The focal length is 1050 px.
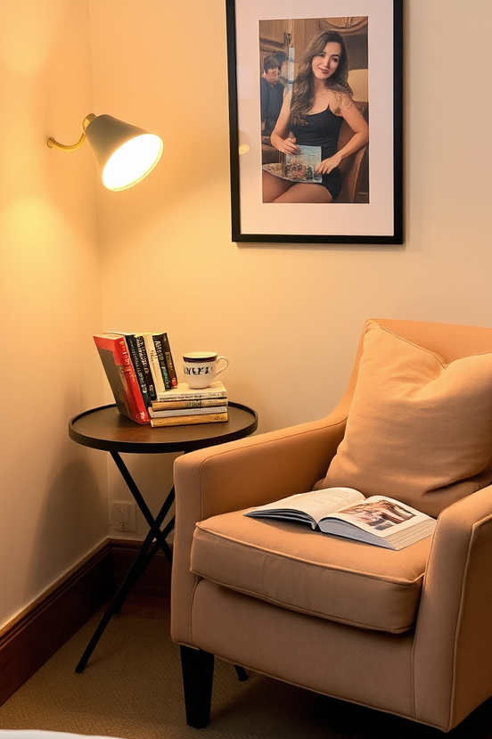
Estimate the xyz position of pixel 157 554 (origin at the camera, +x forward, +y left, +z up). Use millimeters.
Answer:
(3473, 282, -590)

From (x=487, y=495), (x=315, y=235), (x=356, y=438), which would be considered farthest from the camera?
(x=315, y=235)

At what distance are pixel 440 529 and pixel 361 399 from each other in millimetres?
622

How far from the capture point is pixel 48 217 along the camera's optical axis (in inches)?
120

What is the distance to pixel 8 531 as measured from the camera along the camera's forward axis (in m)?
2.91

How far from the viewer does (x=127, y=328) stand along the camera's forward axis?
343cm

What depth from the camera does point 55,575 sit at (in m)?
3.21

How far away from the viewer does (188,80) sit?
10.5ft

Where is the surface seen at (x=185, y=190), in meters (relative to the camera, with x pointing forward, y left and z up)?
(3.26, 0.19, 0.56)

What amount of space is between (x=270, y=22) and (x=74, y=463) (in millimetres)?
1462

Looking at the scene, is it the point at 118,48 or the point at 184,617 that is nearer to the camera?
the point at 184,617

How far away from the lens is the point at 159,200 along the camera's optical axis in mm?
3295

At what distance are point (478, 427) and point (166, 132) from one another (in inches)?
56.1

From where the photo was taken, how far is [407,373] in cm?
266

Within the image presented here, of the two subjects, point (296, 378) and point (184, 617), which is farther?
point (296, 378)

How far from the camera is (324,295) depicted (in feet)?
10.4

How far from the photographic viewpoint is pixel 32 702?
2.86 meters

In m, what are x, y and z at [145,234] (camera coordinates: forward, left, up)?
(3.34, 0.32, 0.43)

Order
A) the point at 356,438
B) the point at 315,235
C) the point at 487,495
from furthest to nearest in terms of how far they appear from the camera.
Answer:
1. the point at 315,235
2. the point at 356,438
3. the point at 487,495

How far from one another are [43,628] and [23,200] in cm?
120

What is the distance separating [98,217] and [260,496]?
1196 millimetres

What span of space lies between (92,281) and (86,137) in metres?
0.55

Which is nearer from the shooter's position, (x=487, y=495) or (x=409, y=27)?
(x=487, y=495)
